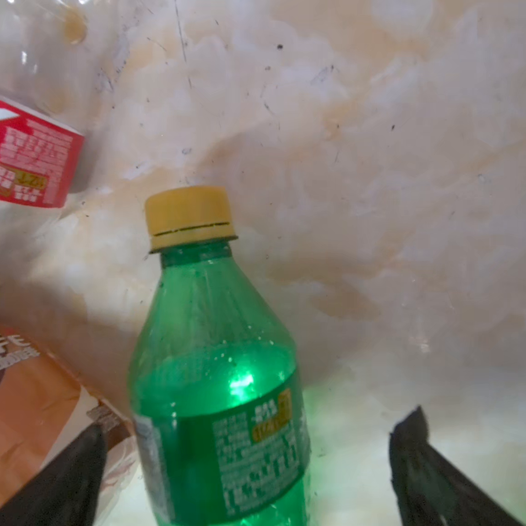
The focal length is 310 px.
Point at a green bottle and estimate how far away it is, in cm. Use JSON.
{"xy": [223, 439], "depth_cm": 9.2}
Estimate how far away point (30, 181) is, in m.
0.119
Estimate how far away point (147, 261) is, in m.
0.154
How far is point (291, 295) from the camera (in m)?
0.142
